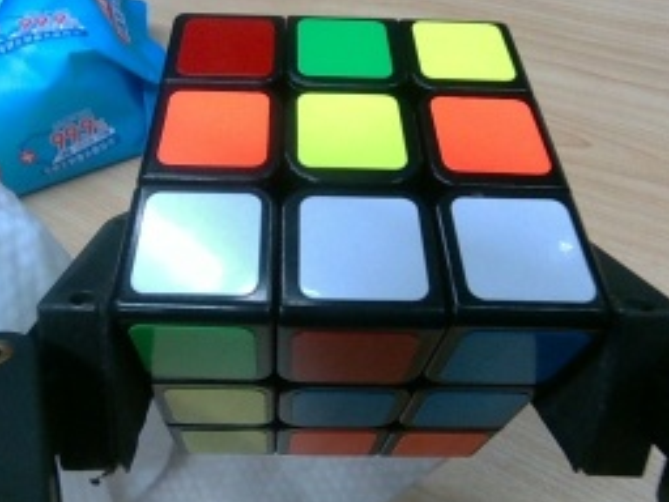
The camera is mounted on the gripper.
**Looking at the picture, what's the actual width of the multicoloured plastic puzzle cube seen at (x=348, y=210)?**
About 0.059 metres

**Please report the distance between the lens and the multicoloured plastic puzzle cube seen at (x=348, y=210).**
About 0.074 metres

